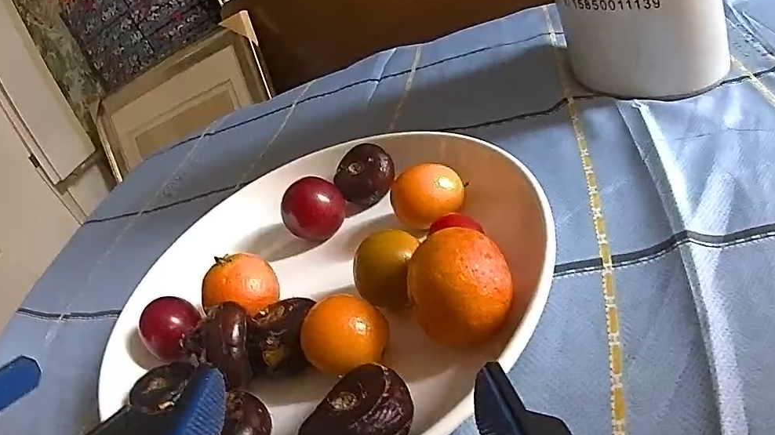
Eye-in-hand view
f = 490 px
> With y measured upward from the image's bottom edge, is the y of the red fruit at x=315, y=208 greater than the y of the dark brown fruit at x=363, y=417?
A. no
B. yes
B. yes
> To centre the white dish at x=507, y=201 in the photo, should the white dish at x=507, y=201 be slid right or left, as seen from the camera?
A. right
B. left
B. left
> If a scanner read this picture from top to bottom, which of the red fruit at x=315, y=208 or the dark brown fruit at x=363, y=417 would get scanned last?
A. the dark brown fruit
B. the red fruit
A. the dark brown fruit
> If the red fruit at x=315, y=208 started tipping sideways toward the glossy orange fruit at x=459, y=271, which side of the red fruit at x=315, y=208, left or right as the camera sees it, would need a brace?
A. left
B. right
B. right
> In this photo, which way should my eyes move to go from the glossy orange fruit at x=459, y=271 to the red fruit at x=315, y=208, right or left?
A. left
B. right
A. left
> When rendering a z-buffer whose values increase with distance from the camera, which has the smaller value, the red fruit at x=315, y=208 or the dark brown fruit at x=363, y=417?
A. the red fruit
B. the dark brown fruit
B. the dark brown fruit
